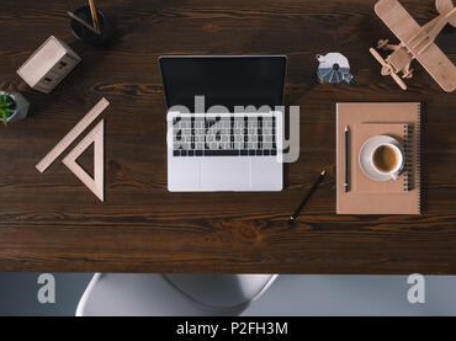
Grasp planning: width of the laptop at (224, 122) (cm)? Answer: approximately 30.3 cm
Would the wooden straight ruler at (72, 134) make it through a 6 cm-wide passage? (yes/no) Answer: yes
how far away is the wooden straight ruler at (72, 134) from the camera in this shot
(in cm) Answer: approximately 107.2 cm
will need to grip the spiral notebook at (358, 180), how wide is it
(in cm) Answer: approximately 21.9 cm
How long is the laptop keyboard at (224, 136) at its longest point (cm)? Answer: approximately 26.9 cm
